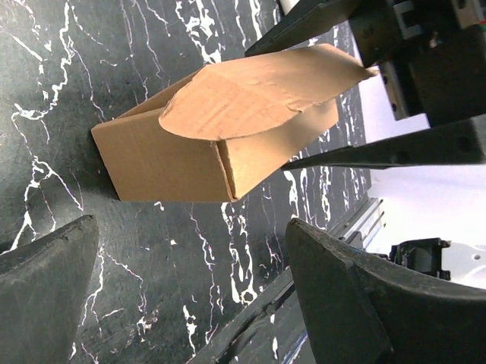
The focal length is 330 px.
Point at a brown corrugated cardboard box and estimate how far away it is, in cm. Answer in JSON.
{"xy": [196, 124], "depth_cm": 12.6}
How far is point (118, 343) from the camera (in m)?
0.213
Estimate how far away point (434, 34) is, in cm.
18.1
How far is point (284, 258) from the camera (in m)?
0.389
